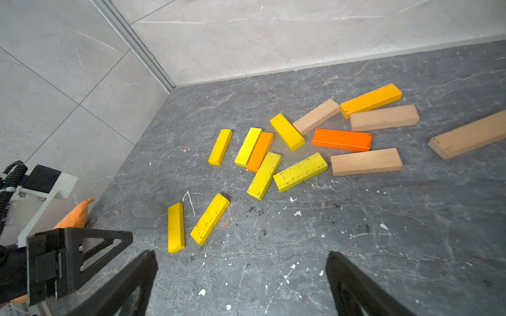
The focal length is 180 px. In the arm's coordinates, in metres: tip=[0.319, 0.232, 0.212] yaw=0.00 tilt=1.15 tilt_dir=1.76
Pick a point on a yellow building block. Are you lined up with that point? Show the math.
Yellow building block: at (261, 182)
Where the gripper would land if it went straight down: (301, 285)
Offset right in the picture ~ -0.045 m
Offset up in the picture ~ 0.149 m
Picture right, in the arm's axes = (cos(yaw), sin(yaw)) = (cos(0.00), sin(0.00)) = (1.000, 0.000)
Picture up, in the arm's axes = (-sin(yaw), cos(yaw)) = (0.000, 1.000)
Move = offset right * picture right + offset up * picture up = -0.045 * (1.000, 0.000) + 0.149 * (0.000, 1.000) = (-0.045, 0.149) m
New position = tip + move = (0.319, 0.232) + (-0.045, 0.149) = (0.274, 0.381) m
Length of the move = sqrt((-0.045)**2 + 0.149**2) = 0.156 m
Lined up (within 0.02 m)? 0.156 >= 0.02, so no
